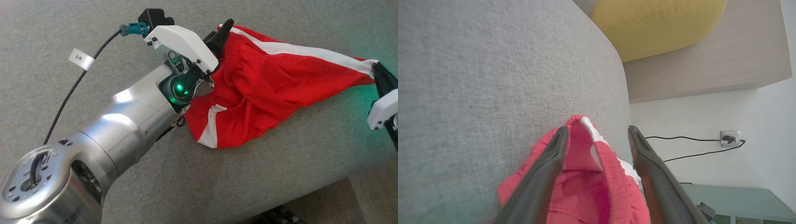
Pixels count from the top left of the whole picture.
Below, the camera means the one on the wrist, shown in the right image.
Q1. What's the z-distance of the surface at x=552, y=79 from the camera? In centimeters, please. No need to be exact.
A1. 17

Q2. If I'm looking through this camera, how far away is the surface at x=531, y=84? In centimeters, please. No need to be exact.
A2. 15

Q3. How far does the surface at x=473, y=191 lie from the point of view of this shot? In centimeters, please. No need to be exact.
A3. 9

